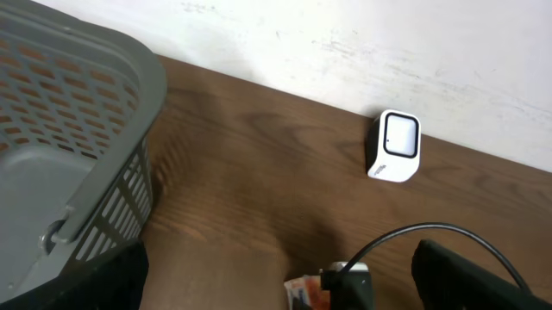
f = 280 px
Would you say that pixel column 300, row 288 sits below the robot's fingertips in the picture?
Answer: yes
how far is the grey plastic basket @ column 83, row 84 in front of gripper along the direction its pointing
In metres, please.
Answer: 0.266m
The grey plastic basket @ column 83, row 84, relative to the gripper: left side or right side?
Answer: left
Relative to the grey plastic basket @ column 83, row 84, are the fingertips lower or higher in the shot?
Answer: lower
